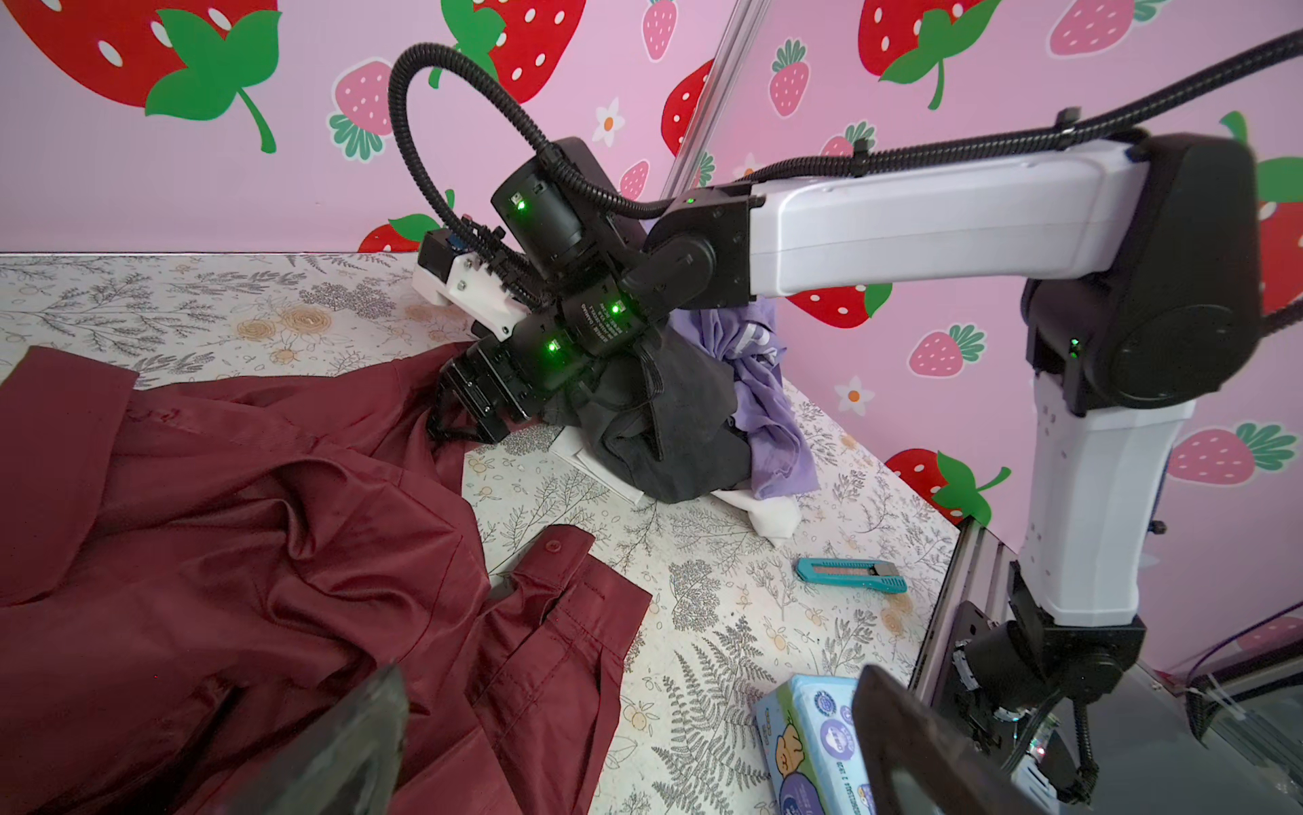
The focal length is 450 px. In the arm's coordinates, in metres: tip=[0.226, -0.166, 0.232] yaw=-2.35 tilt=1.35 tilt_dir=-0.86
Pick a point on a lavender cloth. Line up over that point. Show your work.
Lavender cloth: pixel (735, 332)
Spot straight below the gripper: below the picture
Error right in the picture ≈ 0.142 m
Error up in the picture ≈ 0.362 m
Picture right, in the arm's axes = (cos(yaw), sin(yaw)) = (cos(-2.35), sin(-2.35)) = (-0.703, -0.711)
Picture up, in the arm's axes = (-sin(yaw), cos(yaw)) = (0.711, -0.703)
Move = error right × picture right + error up × picture up = 0.142 × (-0.703, -0.711) + 0.362 × (0.711, -0.703) = (0.158, -0.355) m
New position = tip + move = (0.226, -0.166) + (0.158, -0.355) = (0.384, -0.521) m
Distance to move = √(0.158² + (-0.355)²) = 0.389 m
Lined up before the move (within 0.02 m)? 0.389 ≥ 0.02, so no
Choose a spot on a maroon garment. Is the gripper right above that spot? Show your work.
Maroon garment: pixel (241, 550)
Spot straight below the gripper: below the picture
Error right in the picture ≈ -0.144 m
Error up in the picture ≈ 0.090 m
Picture right, in the arm's axes = (cos(yaw), sin(yaw)) = (cos(-2.35), sin(-2.35)) = (-0.703, -0.711)
Picture up, in the arm's axes = (-sin(yaw), cos(yaw)) = (0.711, -0.703)
Move = error right × picture right + error up × picture up = -0.144 × (-0.703, -0.711) + 0.090 × (0.711, -0.703) = (0.165, 0.039) m
New position = tip + move = (0.226, -0.166) + (0.165, 0.039) = (0.391, -0.127) m
Distance to move = √(0.165² + 0.039²) = 0.170 m
Lined up (within 0.02 m)? 0.170 ≥ 0.02, so no
